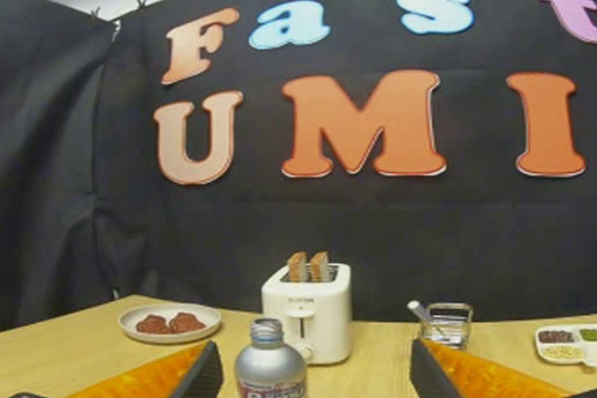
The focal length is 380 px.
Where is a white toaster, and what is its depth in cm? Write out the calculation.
Pixel: (308, 303)
Endpoints: (263, 313), (350, 313)
Size in pixels = 350 - 263 = 87 px
Actual size ≈ 13.0 cm
Distance = focal length × actual size / size in pixels = 380 × 13.0 / 87 = 56.8 cm
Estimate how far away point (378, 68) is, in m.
0.73
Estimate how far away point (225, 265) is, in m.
0.92
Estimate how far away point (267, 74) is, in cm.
81.7
